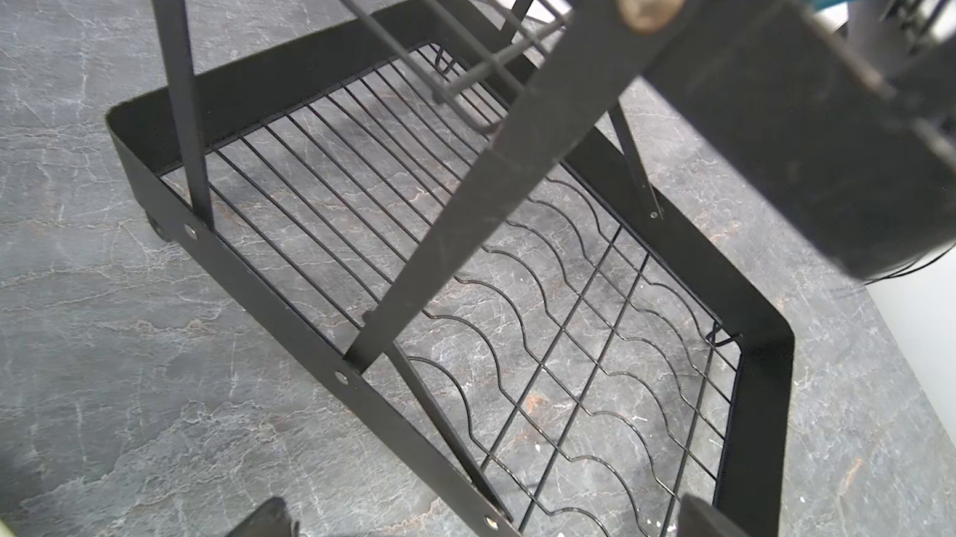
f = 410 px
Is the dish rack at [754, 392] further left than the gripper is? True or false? False
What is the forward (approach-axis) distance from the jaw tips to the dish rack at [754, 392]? 0.204m
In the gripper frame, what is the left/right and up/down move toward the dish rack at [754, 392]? Right by 0.224m, then down by 0.147m
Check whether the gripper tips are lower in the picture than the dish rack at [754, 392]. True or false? True
